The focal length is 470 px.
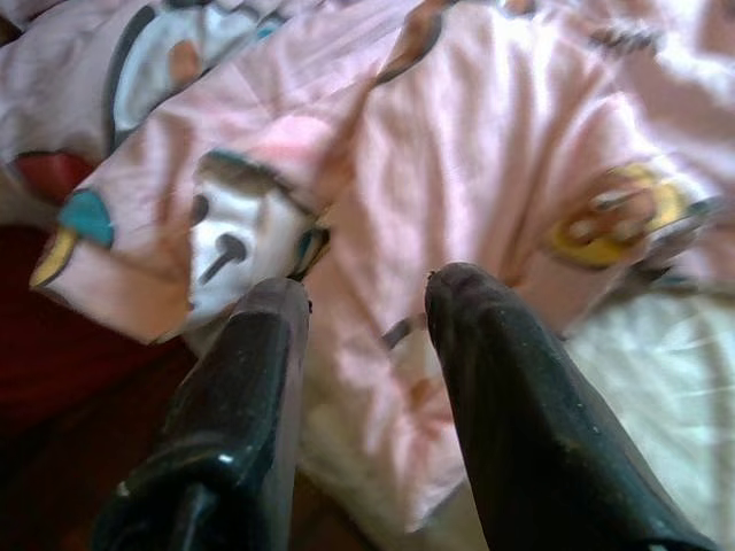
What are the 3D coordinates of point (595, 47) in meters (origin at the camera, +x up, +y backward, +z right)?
(0.154, -0.311, 0.161)

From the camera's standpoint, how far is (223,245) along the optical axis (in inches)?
11.10

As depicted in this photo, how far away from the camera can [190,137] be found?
341mm

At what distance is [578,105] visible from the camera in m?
0.285

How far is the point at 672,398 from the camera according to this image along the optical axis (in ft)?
0.939

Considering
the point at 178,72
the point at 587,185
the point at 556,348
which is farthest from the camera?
the point at 178,72

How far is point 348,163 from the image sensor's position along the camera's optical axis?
28.7 centimetres

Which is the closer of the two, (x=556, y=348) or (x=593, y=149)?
(x=556, y=348)

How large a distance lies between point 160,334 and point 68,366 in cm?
59.0

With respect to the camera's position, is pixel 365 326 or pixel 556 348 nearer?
pixel 556 348

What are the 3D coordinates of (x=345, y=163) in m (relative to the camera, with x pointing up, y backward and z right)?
(0.069, -0.292, -0.011)

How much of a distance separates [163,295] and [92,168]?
0.430 feet

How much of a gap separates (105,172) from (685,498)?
1.428 feet

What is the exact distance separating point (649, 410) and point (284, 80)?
1.165 ft

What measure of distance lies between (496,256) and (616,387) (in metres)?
0.115

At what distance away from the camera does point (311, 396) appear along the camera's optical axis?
31.7cm

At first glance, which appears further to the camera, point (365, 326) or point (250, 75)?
point (250, 75)

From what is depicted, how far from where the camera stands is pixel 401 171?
0.275 meters

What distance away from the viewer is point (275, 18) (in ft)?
1.278

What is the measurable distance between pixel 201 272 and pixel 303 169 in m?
0.091

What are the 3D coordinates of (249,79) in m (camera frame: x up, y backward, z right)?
(0.154, -0.365, -0.090)

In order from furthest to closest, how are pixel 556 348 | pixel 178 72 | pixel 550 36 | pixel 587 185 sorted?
pixel 178 72 > pixel 550 36 > pixel 587 185 > pixel 556 348

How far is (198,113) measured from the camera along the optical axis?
347mm
